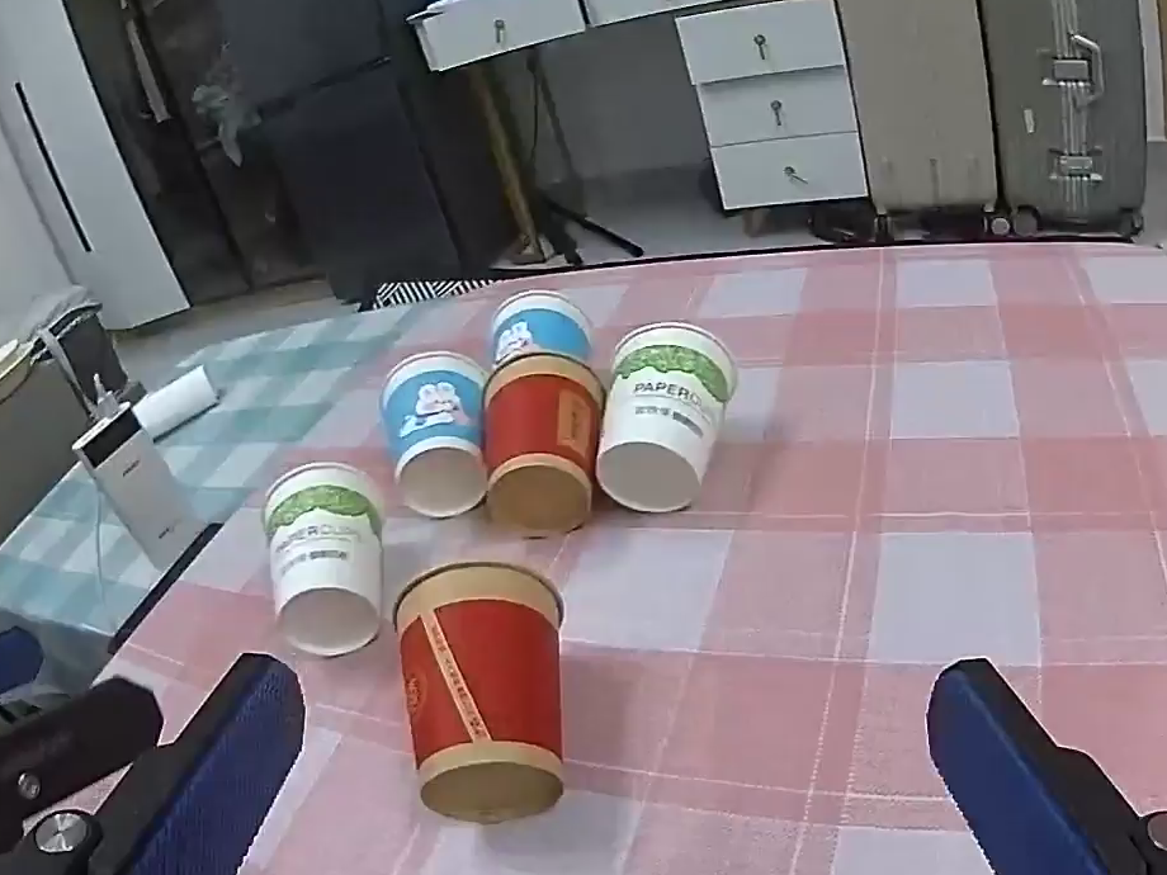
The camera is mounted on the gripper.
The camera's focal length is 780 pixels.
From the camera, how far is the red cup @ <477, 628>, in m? about 0.259 m
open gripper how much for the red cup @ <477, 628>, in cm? about 5.3 cm
